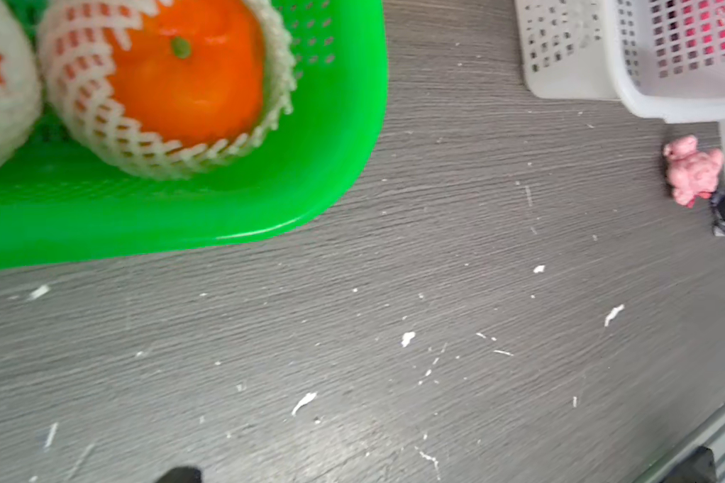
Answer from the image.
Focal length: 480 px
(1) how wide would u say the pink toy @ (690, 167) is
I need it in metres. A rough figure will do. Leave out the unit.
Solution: 0.06
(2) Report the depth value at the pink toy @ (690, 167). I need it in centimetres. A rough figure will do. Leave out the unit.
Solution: 50
